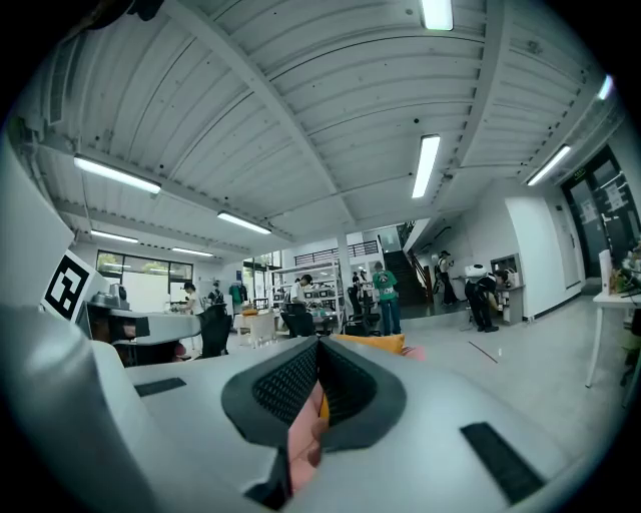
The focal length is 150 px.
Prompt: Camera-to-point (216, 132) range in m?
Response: 1.15 m

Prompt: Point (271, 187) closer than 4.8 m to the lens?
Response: Yes

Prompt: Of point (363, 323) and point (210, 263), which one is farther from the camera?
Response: Point (210, 263)

